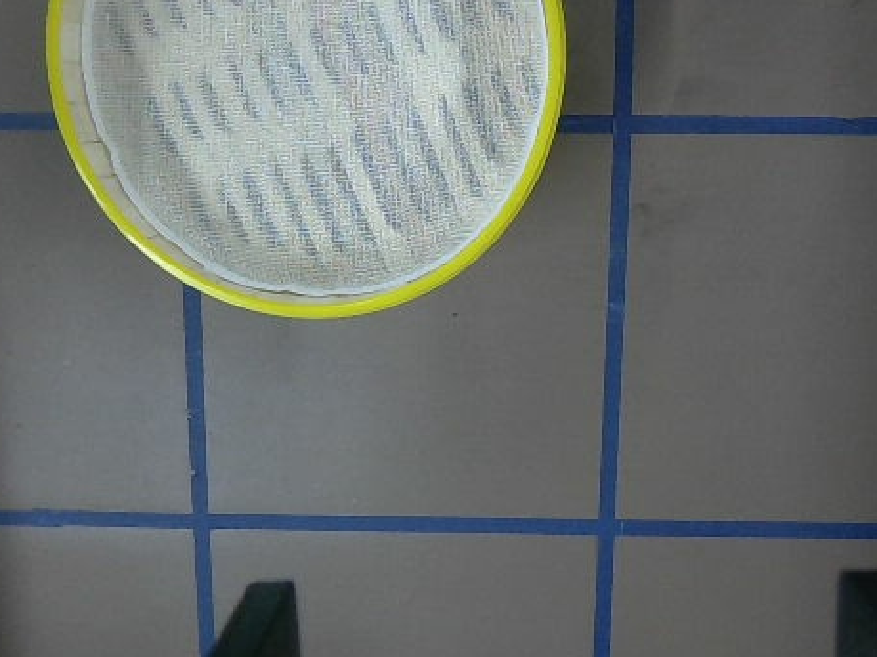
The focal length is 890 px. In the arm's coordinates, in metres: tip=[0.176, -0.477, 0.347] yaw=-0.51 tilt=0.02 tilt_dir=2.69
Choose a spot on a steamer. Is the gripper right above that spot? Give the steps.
Steamer: at (310, 60)
Where the gripper would land: (529, 300)
Gap right in the image ≈ -0.098 m
Gap up in the image ≈ 0.126 m
Image right, in the arm's axes = (cos(yaw), sin(yaw)) = (cos(-0.51), sin(-0.51)) = (0.873, -0.488)
Image up, in the arm's axes = (-sin(yaw), cos(yaw)) = (0.488, 0.873)
Move = gap right × image right + gap up × image up = -0.098 × (0.873, -0.488) + 0.126 × (0.488, 0.873) = (-0.024, 0.158) m
Goal = tip + move = (0.176, -0.477) + (-0.024, 0.158) = (0.152, -0.319) m
Distance to move = √((-0.024)² + 0.158²) = 0.160 m
Lined up (within 0.02 m)? 0.160 ≥ 0.02, so no
